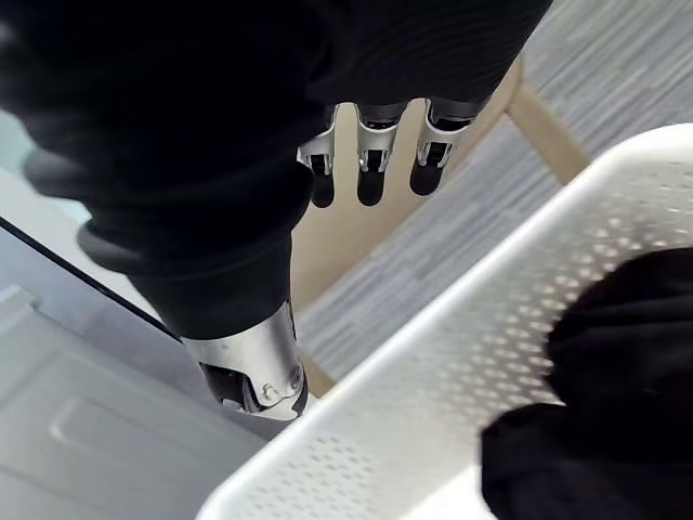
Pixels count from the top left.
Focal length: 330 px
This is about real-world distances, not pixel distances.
<question>Measure the spot at column 683, row 367 to the spot at column 126, row 204, straight line. Round it.</question>
<answer>0.17 m</answer>
<question>Measure how far the spot at column 216, row 261 and the spot at column 274, row 380 are from each other. Round it.</question>
<answer>0.04 m</answer>
<question>need distance the spot at column 395, row 92 to the spot at column 211, row 283
Round it.</question>
<answer>0.05 m</answer>
<question>Depth estimate for the spot at column 263, row 315, please. Round it.</question>
<answer>0.08 m</answer>
<question>how far away is the spot at column 126, row 204 from the camera in this shot
Round it.</question>
<answer>0.05 m</answer>
<question>Please tell me the depth of the spot at column 211, row 283 as seen from the camera. Round it.</question>
<answer>0.07 m</answer>
<question>What's the distance from my viewpoint to the spot at column 274, row 380? Round it.</question>
<answer>0.09 m</answer>
<question>Is the spot at column 395, row 92 less than 0.08 m out from the lens? Reply YES or NO.</question>
<answer>YES</answer>
